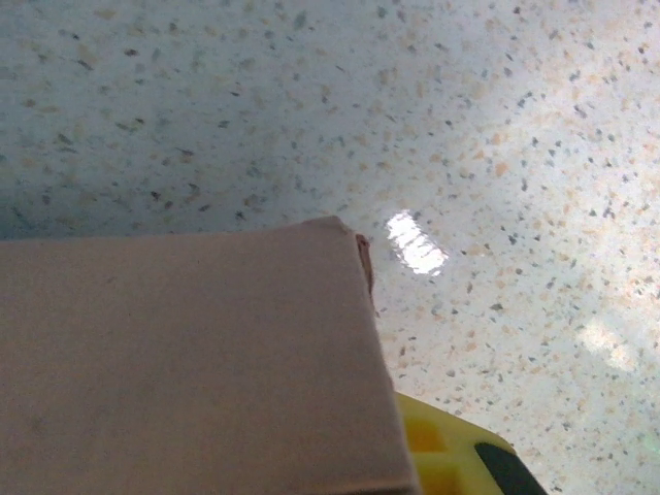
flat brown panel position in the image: 186,360
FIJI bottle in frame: no
